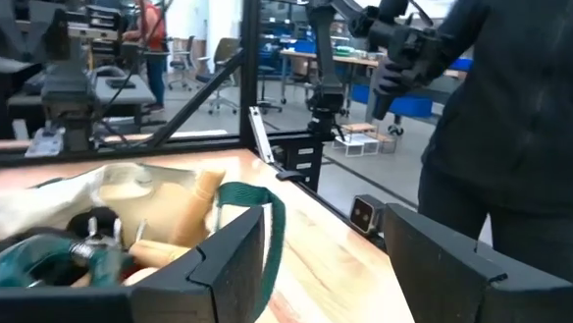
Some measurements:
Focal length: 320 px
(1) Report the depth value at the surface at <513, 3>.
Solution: From the viewpoint of this photo, the surface at <513, 3> is 21.4in away.
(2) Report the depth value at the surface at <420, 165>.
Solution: From the viewpoint of this photo, the surface at <420, 165> is 135.9in away.
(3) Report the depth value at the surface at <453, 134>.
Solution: From the viewpoint of this photo, the surface at <453, 134> is 26.8in away.
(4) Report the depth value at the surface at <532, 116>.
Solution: From the viewpoint of this photo, the surface at <532, 116> is 21.5in away.
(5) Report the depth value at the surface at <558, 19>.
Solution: From the viewpoint of this photo, the surface at <558, 19> is 19.6in away.
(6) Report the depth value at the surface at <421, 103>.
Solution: From the viewpoint of this photo, the surface at <421, 103> is 148.9in away.
